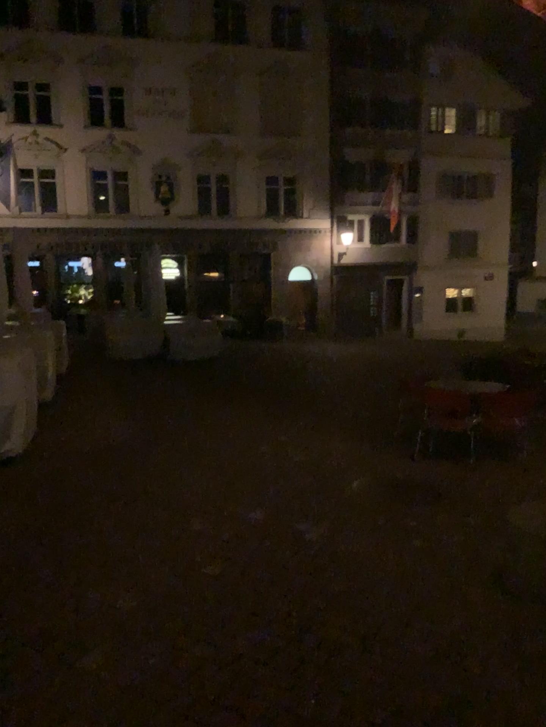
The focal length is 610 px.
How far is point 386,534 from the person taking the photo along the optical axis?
403 cm

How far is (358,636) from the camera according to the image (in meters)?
2.79

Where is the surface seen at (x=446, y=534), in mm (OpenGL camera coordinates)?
(1169, -1196, -4066)

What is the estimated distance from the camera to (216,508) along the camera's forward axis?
4332 mm

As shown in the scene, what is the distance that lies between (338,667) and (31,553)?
190 centimetres

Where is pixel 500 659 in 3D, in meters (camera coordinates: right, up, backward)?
(1.01, -1.34, -2.67)

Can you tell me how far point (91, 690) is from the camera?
232 cm

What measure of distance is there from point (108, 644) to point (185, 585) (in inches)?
24.6

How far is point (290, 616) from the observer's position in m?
2.93

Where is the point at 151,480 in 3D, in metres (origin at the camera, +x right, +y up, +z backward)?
(-0.97, -1.00, -4.86)

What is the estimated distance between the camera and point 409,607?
3.07 metres

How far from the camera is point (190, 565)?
3.42 meters

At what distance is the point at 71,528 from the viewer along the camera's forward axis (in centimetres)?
385

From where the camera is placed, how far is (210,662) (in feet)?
8.30
